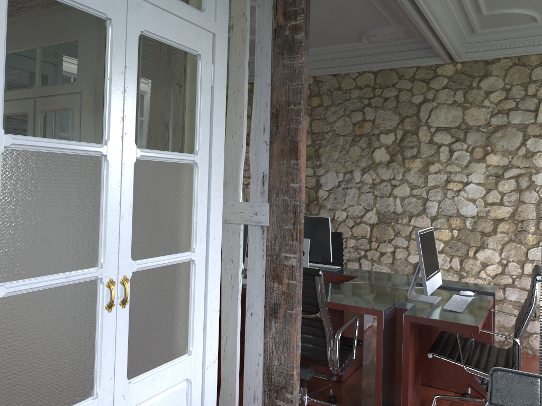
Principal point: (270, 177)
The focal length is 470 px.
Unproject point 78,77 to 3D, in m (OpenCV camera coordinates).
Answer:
(-0.64, -0.33, 1.56)

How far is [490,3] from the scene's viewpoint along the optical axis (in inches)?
149

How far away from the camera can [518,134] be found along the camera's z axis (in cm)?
441

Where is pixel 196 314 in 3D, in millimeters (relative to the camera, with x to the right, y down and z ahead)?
(-334, 616, 2091)

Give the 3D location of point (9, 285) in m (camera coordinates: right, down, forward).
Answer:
(-0.76, 0.32, 1.36)

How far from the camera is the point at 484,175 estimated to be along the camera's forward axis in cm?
456

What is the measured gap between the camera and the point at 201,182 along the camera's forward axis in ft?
6.92

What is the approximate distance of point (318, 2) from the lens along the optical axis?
152 inches

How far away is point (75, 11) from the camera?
1.55 metres

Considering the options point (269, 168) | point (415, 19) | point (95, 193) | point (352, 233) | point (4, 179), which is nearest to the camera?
point (4, 179)

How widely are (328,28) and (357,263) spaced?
8.22 feet

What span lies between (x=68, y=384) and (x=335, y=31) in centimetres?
391

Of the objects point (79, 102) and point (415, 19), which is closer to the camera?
point (79, 102)

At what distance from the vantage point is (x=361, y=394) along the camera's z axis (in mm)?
3378

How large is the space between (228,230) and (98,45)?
4.11 ft

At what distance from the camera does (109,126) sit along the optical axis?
1660 mm

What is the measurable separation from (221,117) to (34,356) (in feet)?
4.06

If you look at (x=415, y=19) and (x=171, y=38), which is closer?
(x=171, y=38)

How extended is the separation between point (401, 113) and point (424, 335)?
236cm

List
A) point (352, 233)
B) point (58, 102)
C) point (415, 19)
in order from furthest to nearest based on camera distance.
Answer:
1. point (352, 233)
2. point (415, 19)
3. point (58, 102)

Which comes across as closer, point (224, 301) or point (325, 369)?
point (224, 301)

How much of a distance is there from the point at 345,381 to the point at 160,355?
2130mm

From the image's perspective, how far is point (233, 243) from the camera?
100 inches
